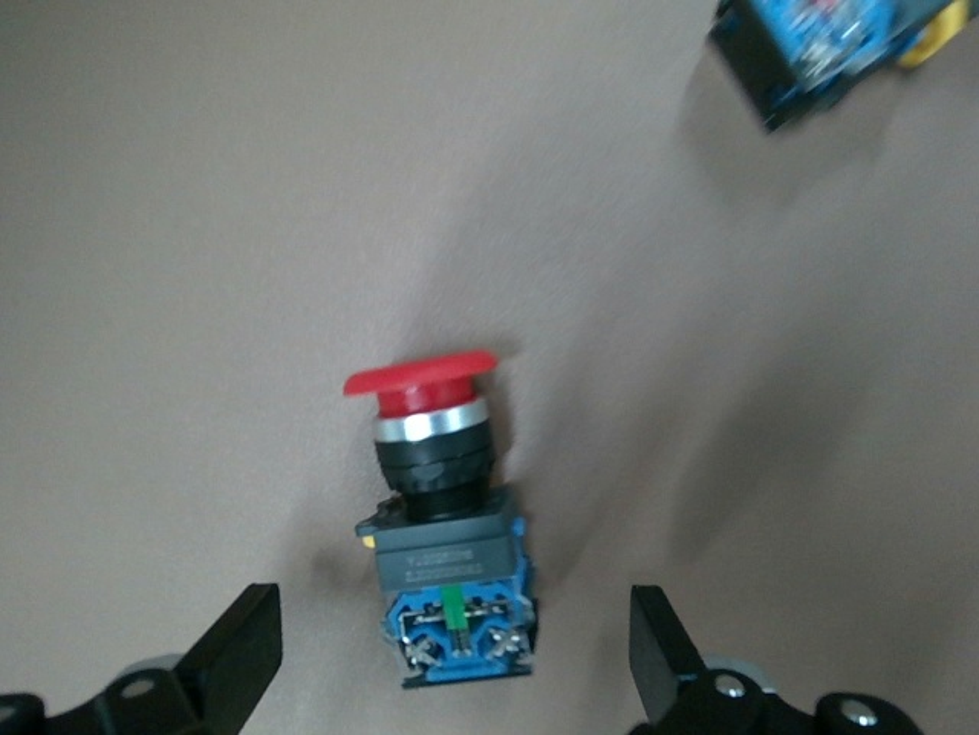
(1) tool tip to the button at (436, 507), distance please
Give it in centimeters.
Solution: I'd put it at 3.7 centimeters.
